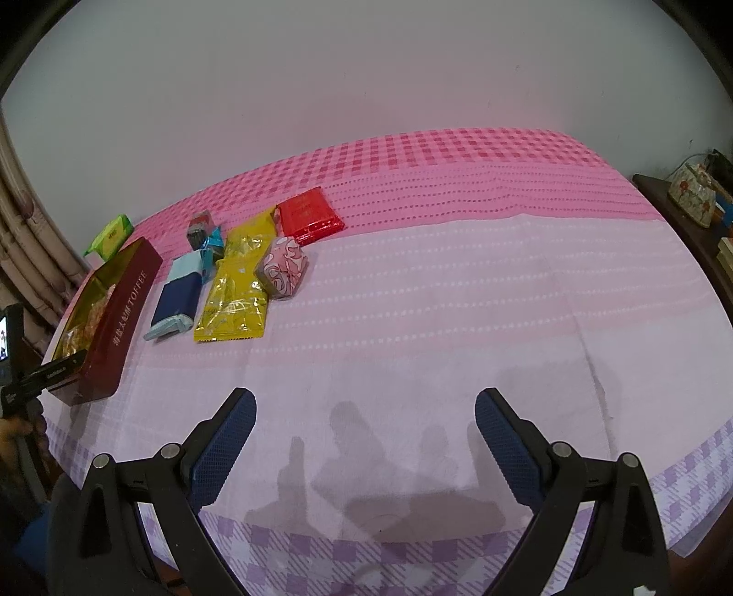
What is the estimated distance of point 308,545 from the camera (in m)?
0.11

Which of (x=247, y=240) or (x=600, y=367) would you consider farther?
(x=247, y=240)

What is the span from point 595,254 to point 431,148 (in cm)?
27.5

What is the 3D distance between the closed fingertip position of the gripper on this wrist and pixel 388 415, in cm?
3.4

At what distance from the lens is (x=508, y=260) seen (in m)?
0.20

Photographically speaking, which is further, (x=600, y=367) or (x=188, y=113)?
(x=188, y=113)

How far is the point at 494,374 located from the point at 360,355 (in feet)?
0.28

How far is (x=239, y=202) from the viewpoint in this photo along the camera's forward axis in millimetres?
385

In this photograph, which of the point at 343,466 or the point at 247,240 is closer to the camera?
the point at 343,466

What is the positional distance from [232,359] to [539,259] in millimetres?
257

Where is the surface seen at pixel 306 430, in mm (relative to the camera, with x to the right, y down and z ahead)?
(-36, 71, 156)

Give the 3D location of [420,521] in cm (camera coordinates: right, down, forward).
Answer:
(2.7, 10.5, 11.2)

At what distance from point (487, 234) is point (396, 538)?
0.23 metres

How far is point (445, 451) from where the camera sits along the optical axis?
132 millimetres

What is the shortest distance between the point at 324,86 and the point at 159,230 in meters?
0.42

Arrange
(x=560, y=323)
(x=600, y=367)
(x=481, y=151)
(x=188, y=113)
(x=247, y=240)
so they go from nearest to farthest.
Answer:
(x=600, y=367) → (x=560, y=323) → (x=247, y=240) → (x=481, y=151) → (x=188, y=113)

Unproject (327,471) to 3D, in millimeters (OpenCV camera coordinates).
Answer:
(-21, 88, 138)

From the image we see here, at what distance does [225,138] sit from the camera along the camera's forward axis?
16.69 inches

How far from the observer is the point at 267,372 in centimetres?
18.7

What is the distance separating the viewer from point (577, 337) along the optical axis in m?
0.15

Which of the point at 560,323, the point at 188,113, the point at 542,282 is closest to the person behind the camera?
the point at 560,323

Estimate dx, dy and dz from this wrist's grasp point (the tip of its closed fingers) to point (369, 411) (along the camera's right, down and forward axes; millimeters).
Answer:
(1, 21, 27)

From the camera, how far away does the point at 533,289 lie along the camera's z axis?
0.18m

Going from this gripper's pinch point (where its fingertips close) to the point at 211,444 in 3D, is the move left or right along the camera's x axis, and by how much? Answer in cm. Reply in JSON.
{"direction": "left", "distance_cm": 4.6}

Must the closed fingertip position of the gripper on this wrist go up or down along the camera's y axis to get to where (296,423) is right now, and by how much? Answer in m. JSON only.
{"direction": "down", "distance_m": 0.032}

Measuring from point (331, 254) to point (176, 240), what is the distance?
0.31 meters

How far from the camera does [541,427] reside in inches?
4.91
